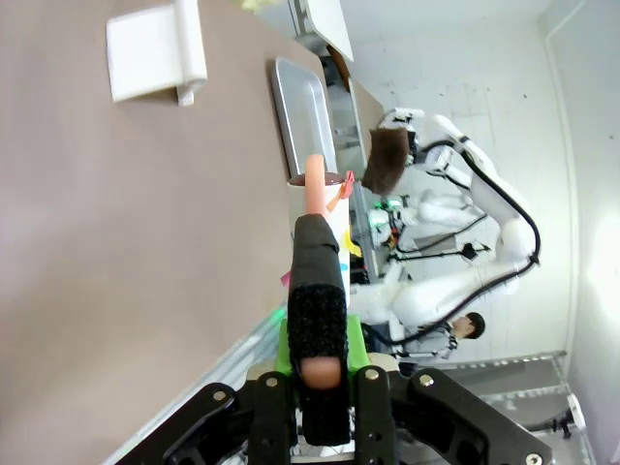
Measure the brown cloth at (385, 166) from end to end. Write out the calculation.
Actual size ≈ 15.5 cm
Opposite edges: (380, 195), (392, 129)
Size in pixels = sqrt((392 - 380)^2 + (195 - 129)^2) = 67 px
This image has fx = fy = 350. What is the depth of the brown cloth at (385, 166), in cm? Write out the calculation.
Distance = focal length * actual size / size in pixels = 350 * 15.5 / 67 = 81.0 cm
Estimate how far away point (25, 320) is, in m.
0.221
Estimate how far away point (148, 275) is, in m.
0.370
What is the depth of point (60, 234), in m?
0.264
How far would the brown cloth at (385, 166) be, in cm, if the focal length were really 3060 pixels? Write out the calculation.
Distance = focal length * actual size / size in pixels = 3060 * 15.5 / 67 = 707.9 cm
